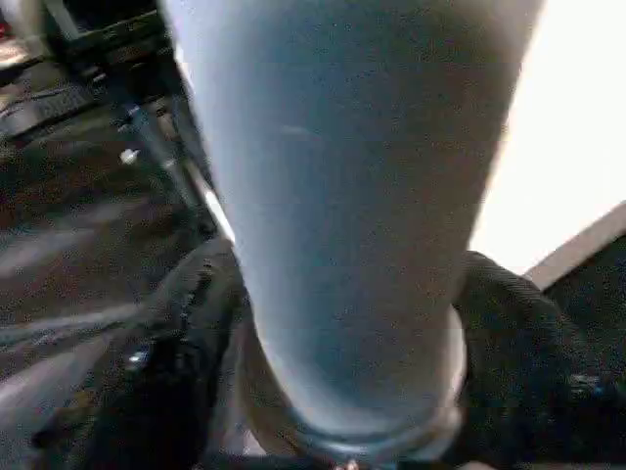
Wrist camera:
the depth at pixel <46, 315>?
=> Roughly 17.7 cm
What's the length of the vector from pixel <606, 450> to pixel <302, 434>?
=> Roughly 5.3 cm
Estimate how far from the lens pixel <302, 434> is.
=> Roughly 8.2 cm
For pixel <180, 351> and pixel <50, 342>, which is farther from the camera?
=> Pixel <50, 342>
What's the z-distance of pixel <98, 418> from the camera?
=> Roughly 5.3 cm
